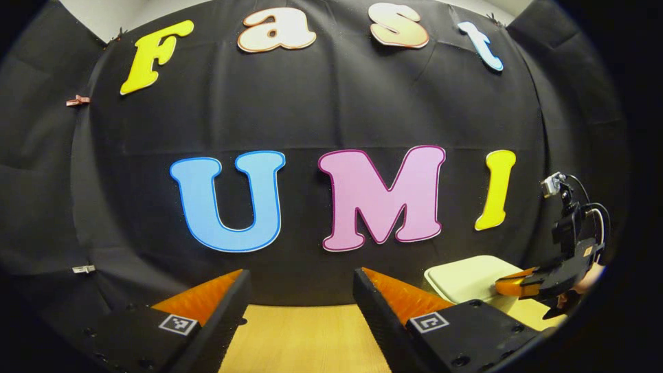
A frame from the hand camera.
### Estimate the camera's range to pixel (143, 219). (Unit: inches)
18.6 in.

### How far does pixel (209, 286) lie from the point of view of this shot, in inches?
4.0 in.

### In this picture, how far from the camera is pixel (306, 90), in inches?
19.2 in.

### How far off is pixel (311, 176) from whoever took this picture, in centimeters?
51.4 cm.

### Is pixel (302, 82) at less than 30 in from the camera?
Yep.

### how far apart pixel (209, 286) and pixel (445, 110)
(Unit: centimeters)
67.0 cm.

